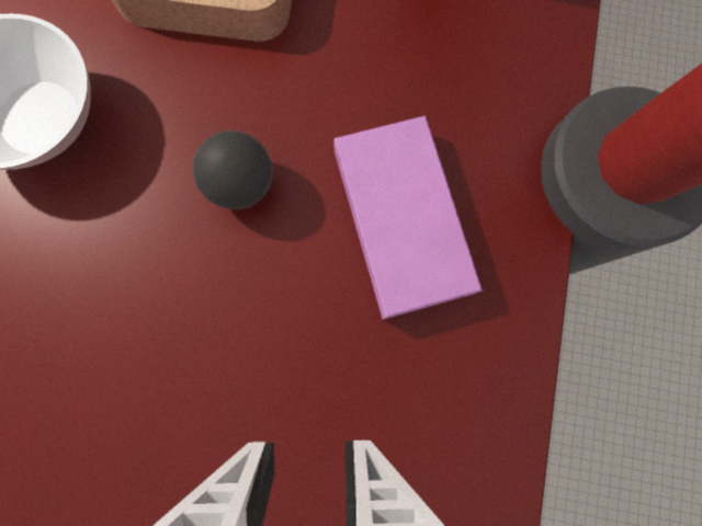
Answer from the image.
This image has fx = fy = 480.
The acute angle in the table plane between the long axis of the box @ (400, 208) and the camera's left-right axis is 74 deg.
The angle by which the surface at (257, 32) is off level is 90 deg.
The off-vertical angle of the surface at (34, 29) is 17 deg.
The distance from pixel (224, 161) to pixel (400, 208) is 3.5 in.
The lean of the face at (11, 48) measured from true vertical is 32 deg.
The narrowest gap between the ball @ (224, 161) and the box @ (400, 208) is 1.4 in.
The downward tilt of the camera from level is 80 deg.
